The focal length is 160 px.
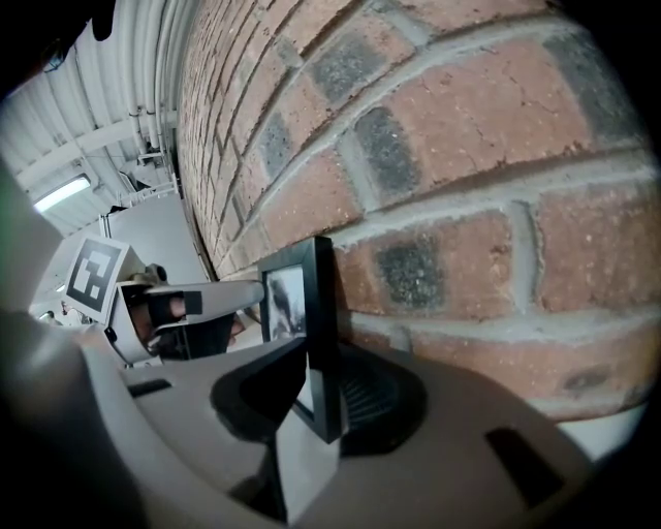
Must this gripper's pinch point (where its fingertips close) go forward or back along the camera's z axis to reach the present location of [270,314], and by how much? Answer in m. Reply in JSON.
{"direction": "forward", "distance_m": 0.039}

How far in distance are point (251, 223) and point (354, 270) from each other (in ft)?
0.494

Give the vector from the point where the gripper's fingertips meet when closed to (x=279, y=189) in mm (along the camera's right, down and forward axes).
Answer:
(-29, -114, 10)

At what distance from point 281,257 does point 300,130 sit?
94 millimetres

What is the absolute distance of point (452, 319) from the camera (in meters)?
0.060

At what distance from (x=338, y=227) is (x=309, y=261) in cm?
3.0

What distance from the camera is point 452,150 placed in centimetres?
3.9

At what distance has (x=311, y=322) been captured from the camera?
0.104 m

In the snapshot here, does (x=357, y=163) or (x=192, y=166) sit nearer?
(x=357, y=163)

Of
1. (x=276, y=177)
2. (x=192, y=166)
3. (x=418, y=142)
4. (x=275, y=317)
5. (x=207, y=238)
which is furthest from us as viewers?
(x=207, y=238)

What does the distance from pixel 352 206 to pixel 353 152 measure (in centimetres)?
2.7

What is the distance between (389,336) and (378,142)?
0.109 metres

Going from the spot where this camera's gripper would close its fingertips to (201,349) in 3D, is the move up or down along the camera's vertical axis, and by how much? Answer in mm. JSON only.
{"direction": "down", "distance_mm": 36}

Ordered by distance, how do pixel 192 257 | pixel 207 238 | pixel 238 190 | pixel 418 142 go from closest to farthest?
pixel 418 142 → pixel 238 190 → pixel 207 238 → pixel 192 257

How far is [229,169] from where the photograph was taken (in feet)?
0.579

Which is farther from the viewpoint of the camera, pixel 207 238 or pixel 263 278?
pixel 207 238

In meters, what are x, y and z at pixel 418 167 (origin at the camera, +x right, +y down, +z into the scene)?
(0.038, -0.038, 0.050)

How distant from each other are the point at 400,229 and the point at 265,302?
5.31 inches

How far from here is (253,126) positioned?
0.109 metres

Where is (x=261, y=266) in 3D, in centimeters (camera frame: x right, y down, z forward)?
(-6.2, 0.2, 14.9)

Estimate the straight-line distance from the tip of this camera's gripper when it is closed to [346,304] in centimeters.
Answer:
3.4

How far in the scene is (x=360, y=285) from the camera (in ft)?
0.313

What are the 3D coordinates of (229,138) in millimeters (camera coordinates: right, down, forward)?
(-120, -160, 148)

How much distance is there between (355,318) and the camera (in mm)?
110

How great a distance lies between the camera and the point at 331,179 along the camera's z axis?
0.081 meters

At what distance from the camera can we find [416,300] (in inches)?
2.82

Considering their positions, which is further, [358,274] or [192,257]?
[192,257]
